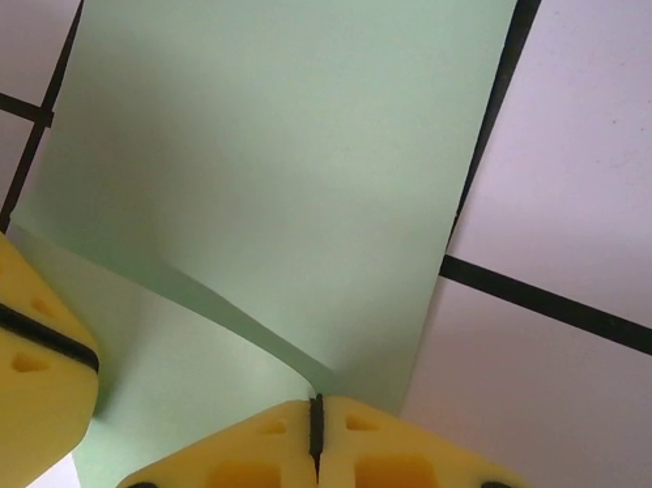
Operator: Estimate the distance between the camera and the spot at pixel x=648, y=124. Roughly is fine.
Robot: 9 centimeters
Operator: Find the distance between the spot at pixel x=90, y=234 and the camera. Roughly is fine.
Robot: 12 centimeters
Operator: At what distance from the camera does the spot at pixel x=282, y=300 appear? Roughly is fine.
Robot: 10 centimeters
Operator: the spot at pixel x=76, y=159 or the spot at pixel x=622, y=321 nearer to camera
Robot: the spot at pixel x=622, y=321
